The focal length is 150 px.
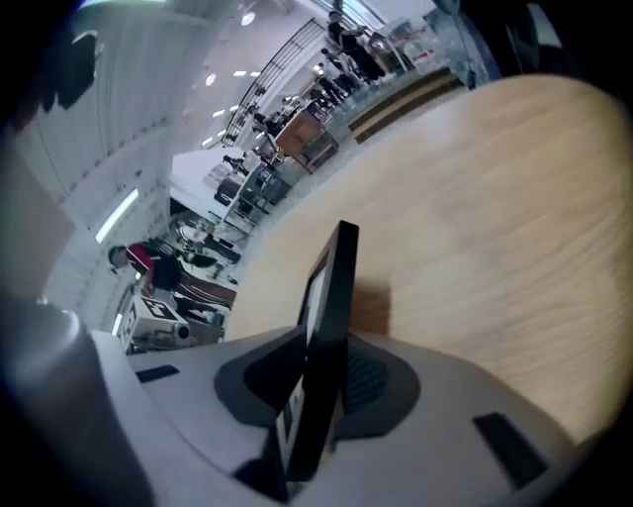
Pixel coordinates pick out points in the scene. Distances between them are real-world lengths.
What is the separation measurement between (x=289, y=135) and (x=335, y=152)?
0.715 m

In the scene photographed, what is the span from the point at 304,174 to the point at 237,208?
71.04 inches

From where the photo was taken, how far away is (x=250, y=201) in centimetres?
308.4

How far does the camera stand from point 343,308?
8.3 cm

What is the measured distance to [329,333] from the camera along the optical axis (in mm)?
79

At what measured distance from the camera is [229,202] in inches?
129.34

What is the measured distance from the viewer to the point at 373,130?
1361mm

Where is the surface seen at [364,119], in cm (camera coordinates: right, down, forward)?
(57.4, -171.2, 148.8)

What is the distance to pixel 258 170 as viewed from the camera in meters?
2.405

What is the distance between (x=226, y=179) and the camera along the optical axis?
126.55 inches

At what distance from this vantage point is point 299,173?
8.650 feet

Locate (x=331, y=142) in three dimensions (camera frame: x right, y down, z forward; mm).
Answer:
(181, -1637, 1902)

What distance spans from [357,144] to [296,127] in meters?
0.860

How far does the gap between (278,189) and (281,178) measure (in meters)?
0.223

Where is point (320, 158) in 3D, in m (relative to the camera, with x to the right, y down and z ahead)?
(0.022, -1.463, 2.095)

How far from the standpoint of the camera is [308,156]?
2.153 meters
